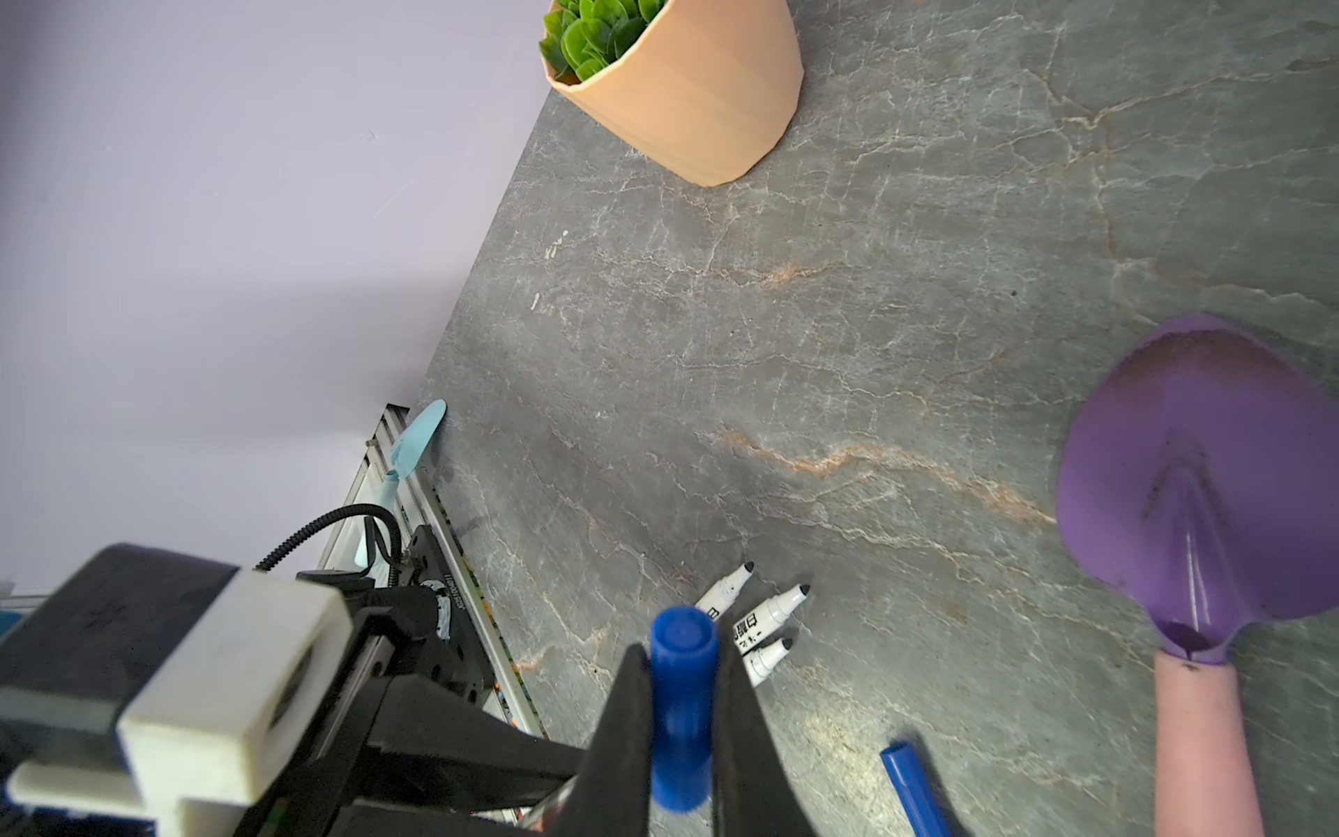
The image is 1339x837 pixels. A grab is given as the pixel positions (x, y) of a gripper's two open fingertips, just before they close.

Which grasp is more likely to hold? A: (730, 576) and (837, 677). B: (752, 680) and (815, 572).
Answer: B

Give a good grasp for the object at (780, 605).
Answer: [[743, 676], [816, 565]]

